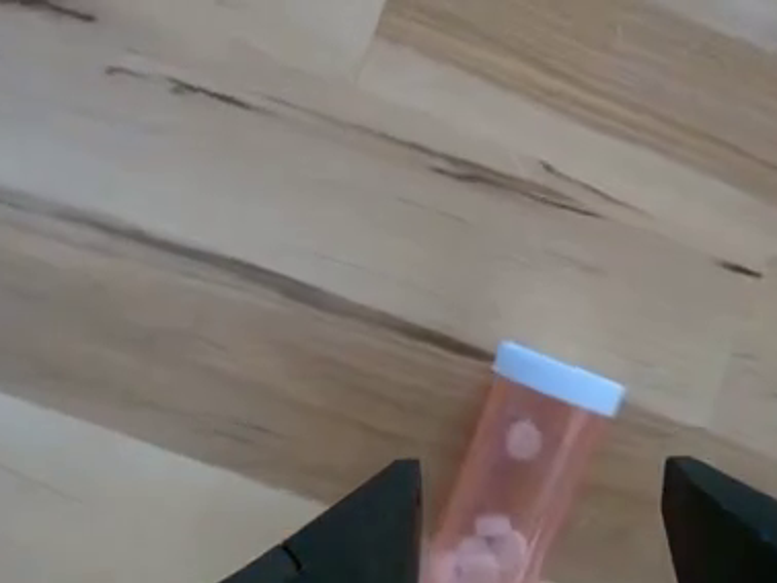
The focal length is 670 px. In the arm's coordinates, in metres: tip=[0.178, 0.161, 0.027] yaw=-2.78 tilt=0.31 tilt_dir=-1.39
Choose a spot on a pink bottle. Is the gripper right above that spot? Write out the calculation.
Pink bottle: pixel (510, 512)
Spot straight below the gripper: (528, 442)
Offset right in the image ≈ -0.003 m
Offset up in the image ≈ -0.015 m
Image right, in the arm's axes = (cos(yaw), sin(yaw)) = (cos(-2.78), sin(-2.78)) = (-0.935, -0.354)
Image up, in the arm's axes = (-sin(yaw), cos(yaw)) = (0.354, -0.935)
Move = offset right · image right + offset up · image up = -0.003 · (-0.935, -0.354) + (-0.015) · (0.354, -0.935) = (-0.003, 0.015) m
New position = tip + move = (0.178, 0.161) + (-0.003, 0.015) = (0.175, 0.176) m
Distance to move = √((-0.003)² + 0.015²) = 0.015 m
Lined up (within 0.02 m)? 0.015 < 0.02, so yes
